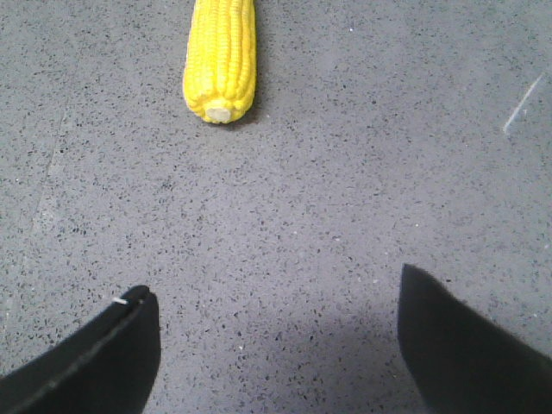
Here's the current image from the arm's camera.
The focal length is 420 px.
need to line up on the bright yellow corn cob located at [221, 58], how much each way
Report lengths in inches. Return JSON. Positive means right and down.

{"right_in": -1.6, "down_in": -2.3}

How far does the TCP still need to travel forward to reach the level of the bright yellow corn cob located at [221, 58] in inches? Return JSON.

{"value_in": 8.3}

